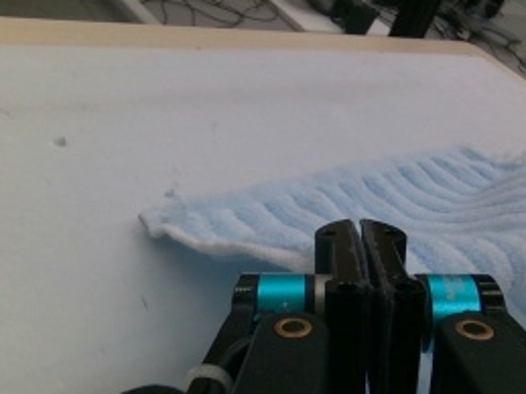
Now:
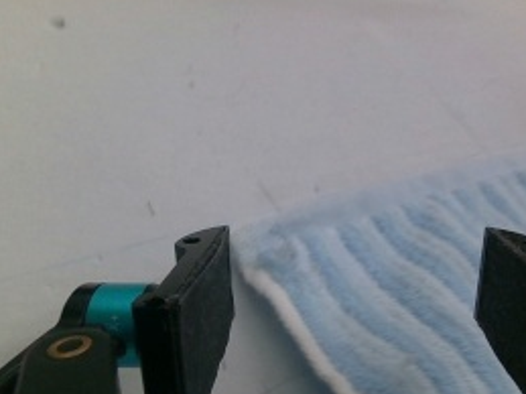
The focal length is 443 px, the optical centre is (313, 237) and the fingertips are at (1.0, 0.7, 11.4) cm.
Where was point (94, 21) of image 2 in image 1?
[90, 136]
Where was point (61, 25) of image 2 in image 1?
[63, 143]
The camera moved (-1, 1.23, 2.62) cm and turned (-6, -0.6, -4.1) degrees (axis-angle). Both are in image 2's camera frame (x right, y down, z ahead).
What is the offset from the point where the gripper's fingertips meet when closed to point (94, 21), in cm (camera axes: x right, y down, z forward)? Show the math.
In image 1: (90, 136)
Lens distortion: small
Without the rotation = (90, 136) rotated by (6, 0.6, 4.1) degrees = (98, 70)
Parallax in y = 70 - 21 = 49 px
Pixels from centre = 70 - 237 = -167 px
Depth = (focal length · move down - pixels from centre · move ahead) / parallax = (443 · 1.23 - (-167) · 2.62) / 49 = (544.89 - (-437.54)) / 49 = 982.43 / 49 = 20.0 cm
Right of the camera ≈ -10.0 cm
Down from the camera ≈ -10.0 cm
Offset = (right, down, depth) - fingertips = (-10.0, -10.0, 20.0) - (1.0, 0.7, 11.4) = (-11.0, -10.7, 8.6) cm
Between the fingers? no
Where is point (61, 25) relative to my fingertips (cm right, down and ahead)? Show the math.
In image 1: (63, 143)
Lens distortion: small
Without the rotation = (63, 143) rotated by (6, 0.6, 4.1) degrees = (71, 76)
Parallax in y = 76 - 25 = 51 px
Pixels from centre = 76 - 237 = -161 px
Depth = (focal length · move down - pixels from centre · move ahead) / parallax = (443 · 1.23 - (-161) · 2.62) / 51 = (544.89 - (-421.82)) / 51 = 966.71 / 51 = 19.0 cm
Right of the camera = (x - centre x) · depth / focal length = (61 - 313) · 19.0 / 443 = -10.8 cm
Down from the camera = (y - centre y) · depth / focal length = (25 - 237) · 19.0 / 443 = -9.1 cm
Offset = (right, down, depth) - fingertips = (-10.8, -9.1, 19.0) - (1.0, 0.7, 11.4) = (-11.8, -9.8, 7.6) cm
Between the fingers? no
